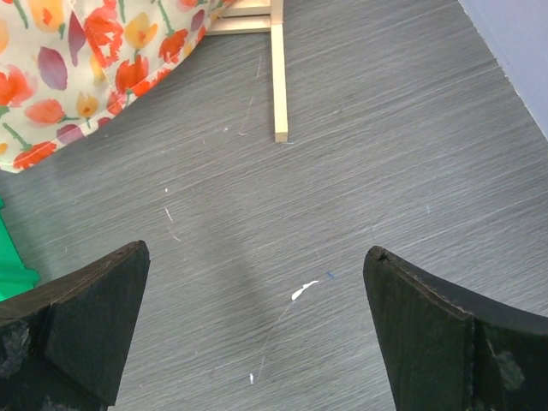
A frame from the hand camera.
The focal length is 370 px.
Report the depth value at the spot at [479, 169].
Maybe 37.0 centimetres.
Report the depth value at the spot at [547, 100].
Maybe 37.7 centimetres.
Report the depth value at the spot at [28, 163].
Maybe 28.6 centimetres.
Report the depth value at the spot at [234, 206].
Maybe 36.2 centimetres.
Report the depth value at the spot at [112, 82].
Maybe 29.3 centimetres.
